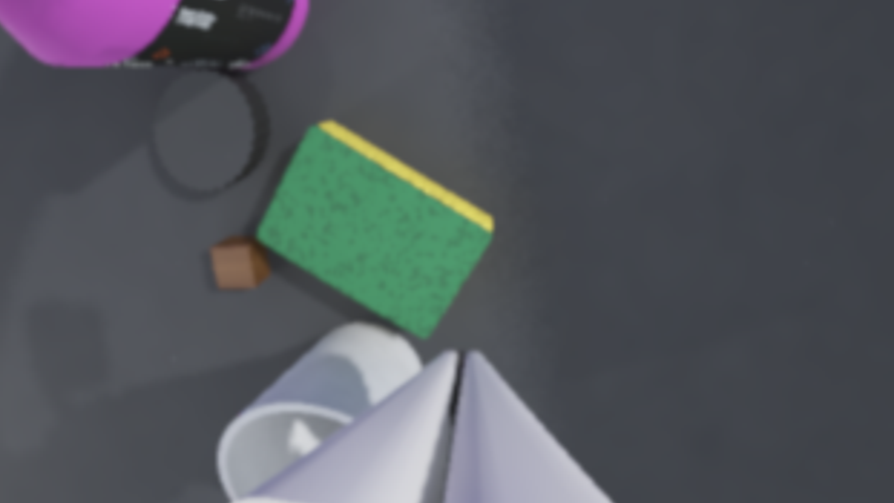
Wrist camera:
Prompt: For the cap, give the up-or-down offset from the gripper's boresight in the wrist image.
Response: 5.7 centimeters up in the wrist view.

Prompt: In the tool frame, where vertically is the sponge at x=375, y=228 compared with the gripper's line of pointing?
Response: Jog 1.5 centimeters up.

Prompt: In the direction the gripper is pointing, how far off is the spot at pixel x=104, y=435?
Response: 9.7 centimeters forward.

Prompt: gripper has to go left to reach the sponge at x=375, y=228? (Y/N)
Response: Y

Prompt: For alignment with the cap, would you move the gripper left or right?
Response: I'd say left.

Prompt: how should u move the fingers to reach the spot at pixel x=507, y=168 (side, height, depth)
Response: It needs 1.3 centimeters right, 3.4 centimeters up and 10.6 centimeters forward.

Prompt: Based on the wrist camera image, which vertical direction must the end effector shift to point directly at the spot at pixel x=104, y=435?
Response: Down, as the camera sees it.

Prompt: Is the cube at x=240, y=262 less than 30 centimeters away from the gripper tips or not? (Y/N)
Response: Y

